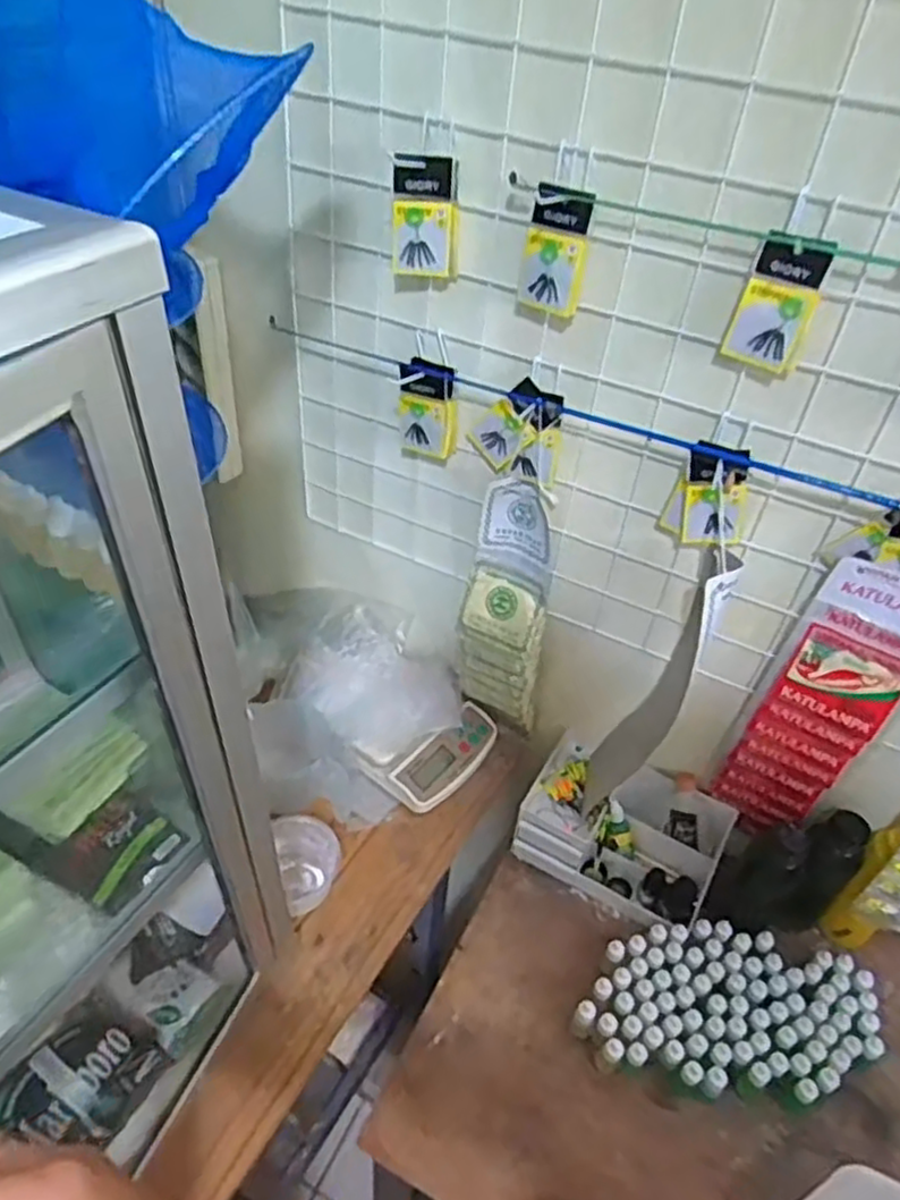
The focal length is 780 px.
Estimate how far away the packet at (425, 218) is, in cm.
68.1
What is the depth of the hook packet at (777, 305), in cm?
59.9
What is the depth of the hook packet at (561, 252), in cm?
64.8
